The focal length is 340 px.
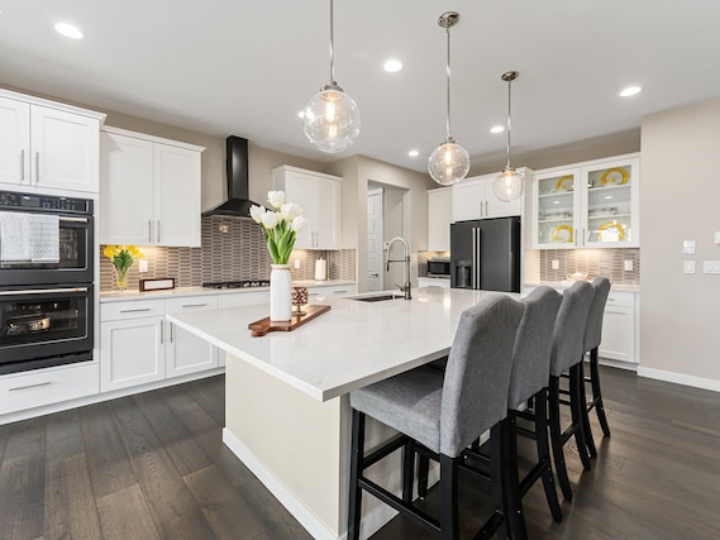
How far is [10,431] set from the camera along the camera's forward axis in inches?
89.6

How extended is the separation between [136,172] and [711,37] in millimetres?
4508

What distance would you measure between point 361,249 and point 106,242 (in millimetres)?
2946

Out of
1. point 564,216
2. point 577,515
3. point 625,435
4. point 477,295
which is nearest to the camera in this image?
point 577,515

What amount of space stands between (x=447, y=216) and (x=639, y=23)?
349 centimetres

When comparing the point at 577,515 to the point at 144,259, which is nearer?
the point at 577,515

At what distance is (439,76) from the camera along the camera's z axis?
2723 mm

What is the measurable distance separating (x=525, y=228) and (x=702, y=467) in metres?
3.01

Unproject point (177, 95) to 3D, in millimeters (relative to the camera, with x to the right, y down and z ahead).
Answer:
(-1632, -1556, 2969)

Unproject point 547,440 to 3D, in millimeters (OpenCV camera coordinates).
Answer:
(879, 807, 1640)

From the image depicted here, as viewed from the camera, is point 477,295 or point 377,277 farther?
point 377,277

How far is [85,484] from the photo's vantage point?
176 centimetres

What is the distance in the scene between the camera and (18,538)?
1.41 m

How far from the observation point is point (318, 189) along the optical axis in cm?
468

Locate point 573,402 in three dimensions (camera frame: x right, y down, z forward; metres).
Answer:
(1.27, 0.79, 2.08)

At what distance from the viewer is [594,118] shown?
359cm

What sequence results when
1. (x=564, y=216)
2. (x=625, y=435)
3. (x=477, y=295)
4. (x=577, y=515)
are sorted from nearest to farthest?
(x=577, y=515) < (x=625, y=435) < (x=477, y=295) < (x=564, y=216)

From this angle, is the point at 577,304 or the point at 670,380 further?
the point at 670,380

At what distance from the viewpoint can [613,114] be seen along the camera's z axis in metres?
3.49

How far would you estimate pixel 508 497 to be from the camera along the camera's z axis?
4.43ft

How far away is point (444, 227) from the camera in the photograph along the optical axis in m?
5.57

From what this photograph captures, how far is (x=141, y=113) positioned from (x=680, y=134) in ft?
17.2

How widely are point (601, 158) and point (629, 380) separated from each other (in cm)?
257
